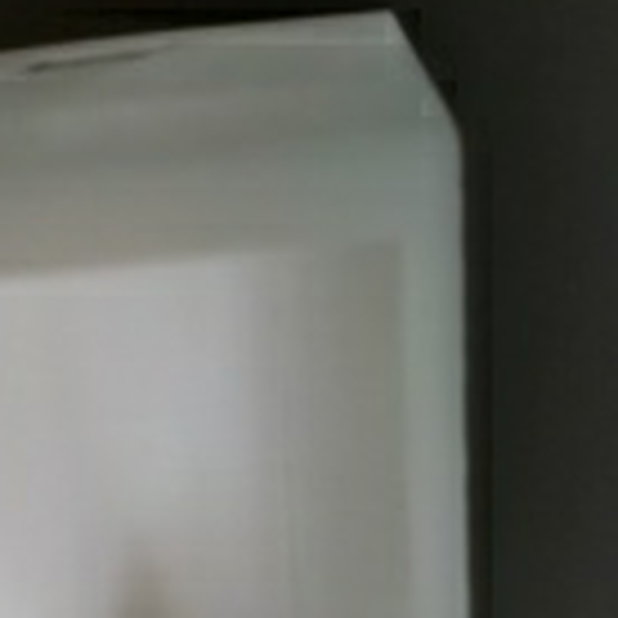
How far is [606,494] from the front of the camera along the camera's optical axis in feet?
0.60

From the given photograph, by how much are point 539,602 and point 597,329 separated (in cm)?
4.6

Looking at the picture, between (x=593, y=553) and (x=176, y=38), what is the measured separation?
0.13 metres

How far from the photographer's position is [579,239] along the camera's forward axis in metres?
0.17

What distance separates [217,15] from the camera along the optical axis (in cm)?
17.3

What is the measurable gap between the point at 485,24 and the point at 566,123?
0.081 ft

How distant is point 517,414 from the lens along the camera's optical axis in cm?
18.2

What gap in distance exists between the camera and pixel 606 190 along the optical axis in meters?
0.17

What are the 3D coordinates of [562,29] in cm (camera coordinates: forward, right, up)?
(16.7, 6.1, 3.8)

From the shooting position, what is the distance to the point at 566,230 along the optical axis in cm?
17.4

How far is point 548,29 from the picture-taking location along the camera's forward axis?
168 millimetres

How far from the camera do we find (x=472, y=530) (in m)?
0.19

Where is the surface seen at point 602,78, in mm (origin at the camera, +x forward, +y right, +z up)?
(168, 72, 32)

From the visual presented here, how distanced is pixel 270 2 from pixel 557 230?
77 mm

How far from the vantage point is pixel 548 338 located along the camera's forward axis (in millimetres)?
178

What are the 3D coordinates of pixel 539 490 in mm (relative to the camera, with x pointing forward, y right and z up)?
(185, 62, -28)

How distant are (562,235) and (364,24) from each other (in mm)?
58

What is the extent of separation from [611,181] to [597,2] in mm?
25
